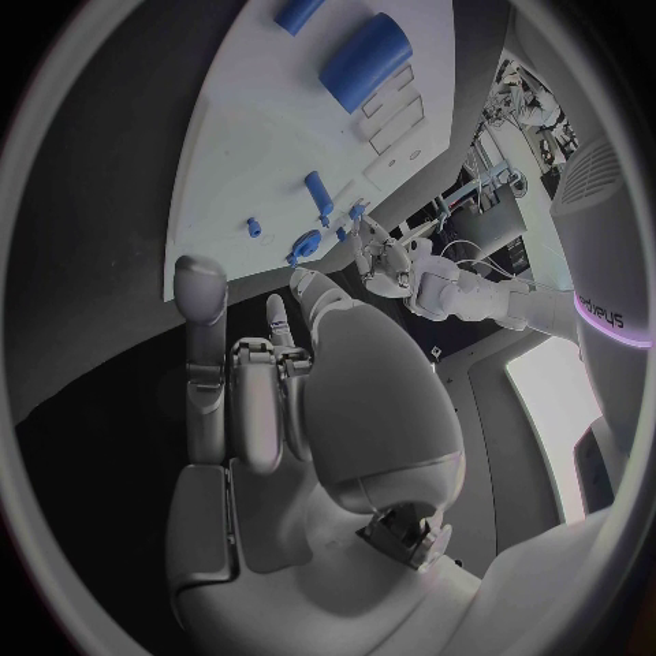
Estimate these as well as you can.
Say which is more distant from the camera: the spot at pixel (390, 200) or the spot at pixel (432, 342).
Answer: spot at pixel (432, 342)
Now determine: the spot at pixel (414, 330) or the spot at pixel (279, 145), which is farther from the camera?
Answer: spot at pixel (414, 330)
Which is closest to the camera between the spot at pixel (450, 387) and the spot at pixel (463, 332)?
Answer: spot at pixel (450, 387)
